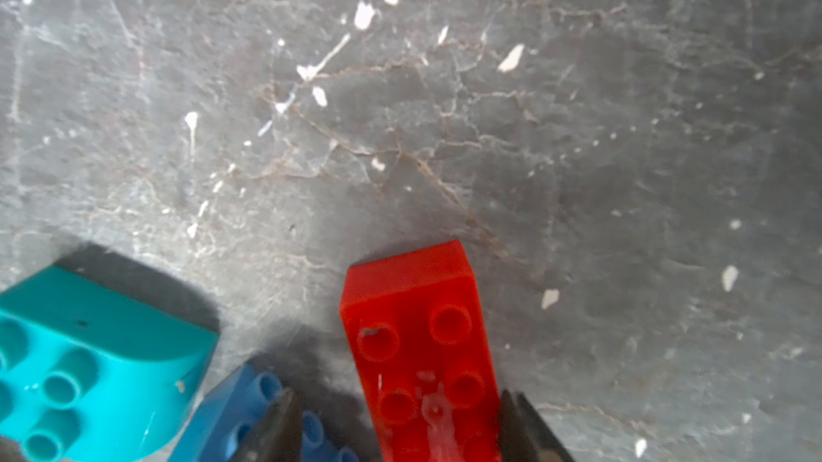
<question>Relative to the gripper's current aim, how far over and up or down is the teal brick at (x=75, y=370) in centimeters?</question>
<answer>left by 7.5, then up by 1.3</answer>
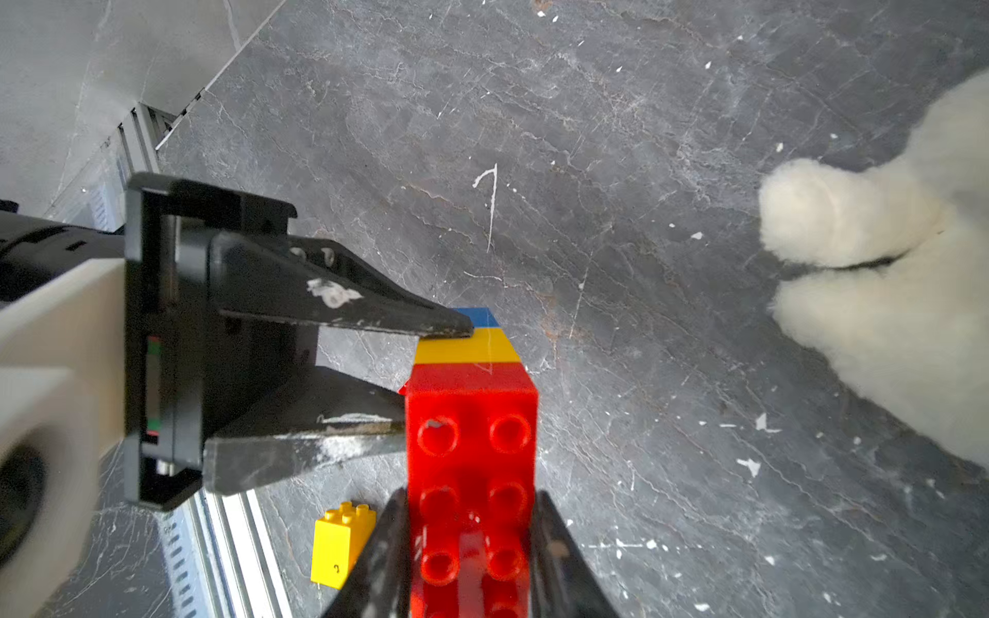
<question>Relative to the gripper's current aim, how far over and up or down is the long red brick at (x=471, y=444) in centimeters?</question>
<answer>left by 0.2, then up by 2.7</answer>
